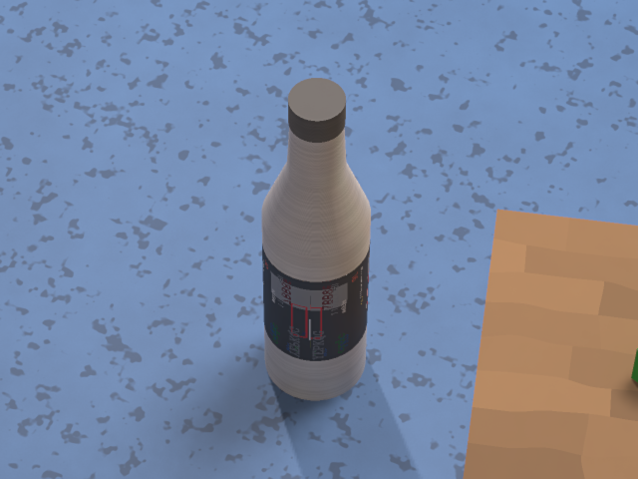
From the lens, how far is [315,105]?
116.3 centimetres

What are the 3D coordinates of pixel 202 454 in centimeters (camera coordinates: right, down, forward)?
(-6.7, 12.4, 130.5)

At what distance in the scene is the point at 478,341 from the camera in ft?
4.448

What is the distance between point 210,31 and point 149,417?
0.311 m

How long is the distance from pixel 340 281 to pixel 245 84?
0.908 feet

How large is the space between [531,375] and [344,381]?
0.113 metres

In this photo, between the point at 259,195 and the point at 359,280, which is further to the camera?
the point at 259,195

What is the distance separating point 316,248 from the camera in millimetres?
1218

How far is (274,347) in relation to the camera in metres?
1.307

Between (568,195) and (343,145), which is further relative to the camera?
(568,195)

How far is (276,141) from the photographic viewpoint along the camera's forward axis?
4.767ft

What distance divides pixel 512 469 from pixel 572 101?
288mm

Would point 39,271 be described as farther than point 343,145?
Yes

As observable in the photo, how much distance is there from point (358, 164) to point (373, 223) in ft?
0.160

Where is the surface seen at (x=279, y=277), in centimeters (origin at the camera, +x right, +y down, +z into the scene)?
(-2.2, 2.1, 124.8)

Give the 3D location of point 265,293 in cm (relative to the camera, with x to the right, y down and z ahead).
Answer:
(-3.0, 3.1, 128.1)

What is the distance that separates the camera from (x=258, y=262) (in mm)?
1392

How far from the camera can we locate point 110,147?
144.9 centimetres

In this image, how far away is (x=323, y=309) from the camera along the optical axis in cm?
125.9

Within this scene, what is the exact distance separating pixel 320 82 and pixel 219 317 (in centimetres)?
23.9

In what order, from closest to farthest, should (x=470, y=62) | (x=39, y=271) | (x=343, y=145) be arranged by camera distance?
(x=343, y=145), (x=39, y=271), (x=470, y=62)

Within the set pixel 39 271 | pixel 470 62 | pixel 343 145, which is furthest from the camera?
pixel 470 62

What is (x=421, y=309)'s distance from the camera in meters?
1.370
